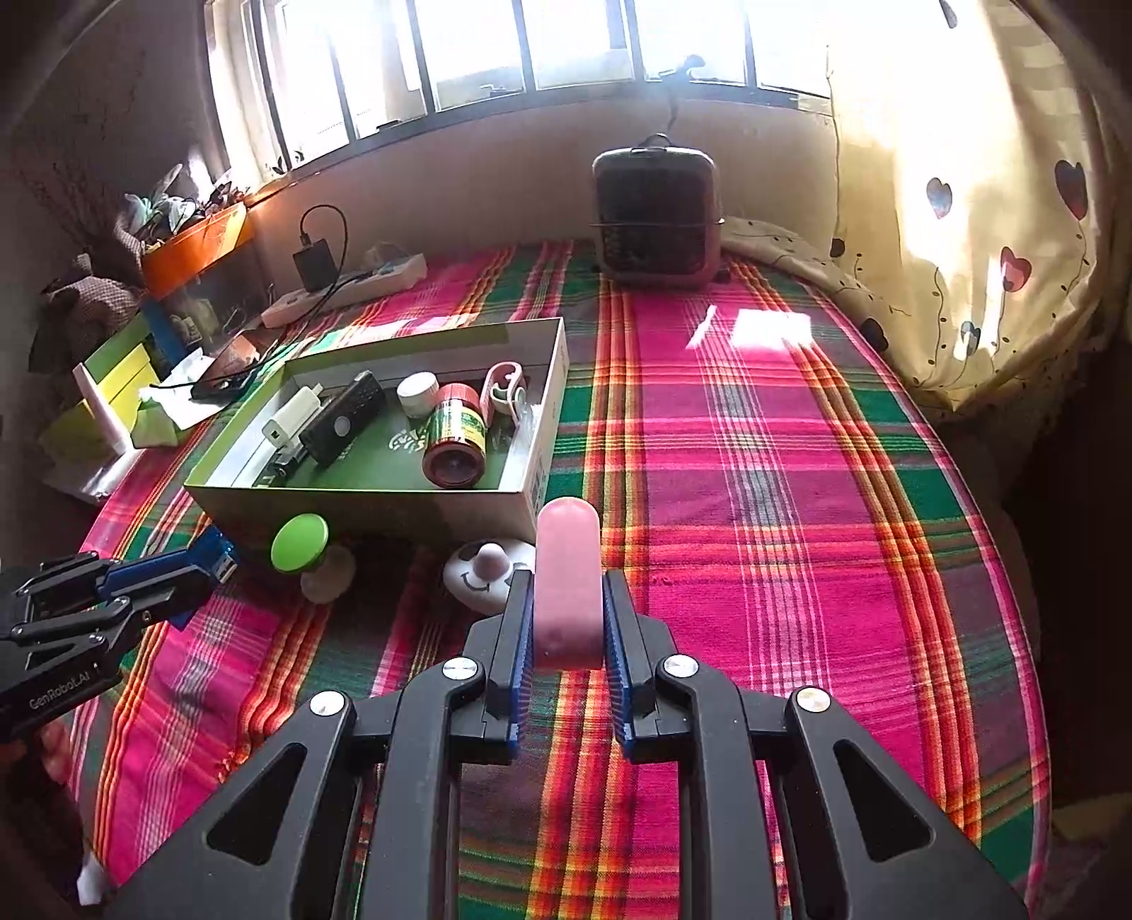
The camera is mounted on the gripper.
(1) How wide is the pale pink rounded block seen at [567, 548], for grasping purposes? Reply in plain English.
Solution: Just about 17 mm.
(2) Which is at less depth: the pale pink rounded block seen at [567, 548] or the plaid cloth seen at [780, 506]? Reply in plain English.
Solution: It's the pale pink rounded block.
